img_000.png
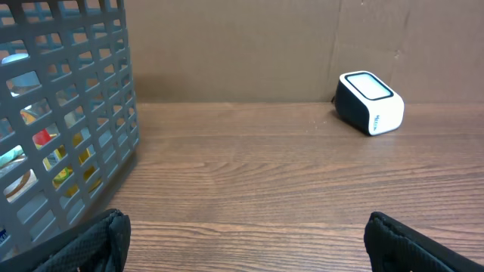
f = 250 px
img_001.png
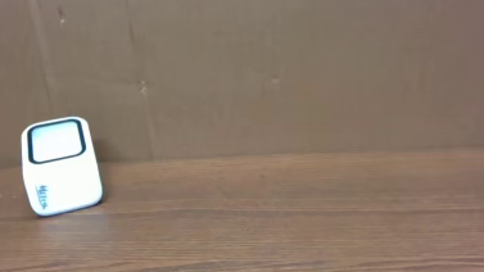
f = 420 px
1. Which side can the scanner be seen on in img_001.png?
Left.
